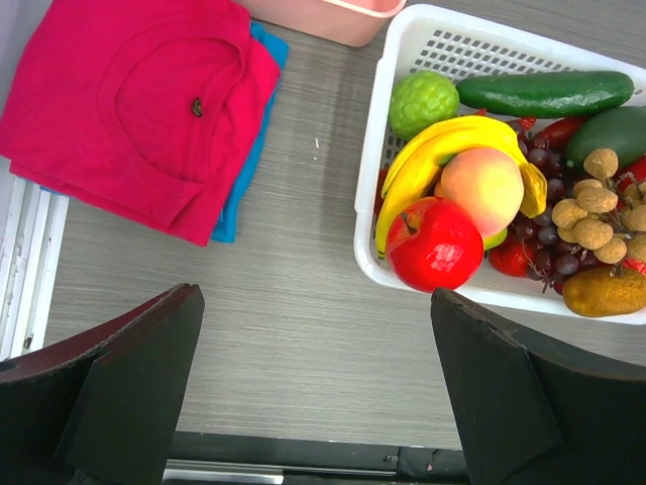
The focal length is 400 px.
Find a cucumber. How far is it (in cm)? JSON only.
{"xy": [545, 92], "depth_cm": 39.7}
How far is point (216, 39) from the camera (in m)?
0.389
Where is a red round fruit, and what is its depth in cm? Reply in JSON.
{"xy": [435, 245], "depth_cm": 29.7}
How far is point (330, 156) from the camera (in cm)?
45.1
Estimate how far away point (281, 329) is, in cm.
43.9
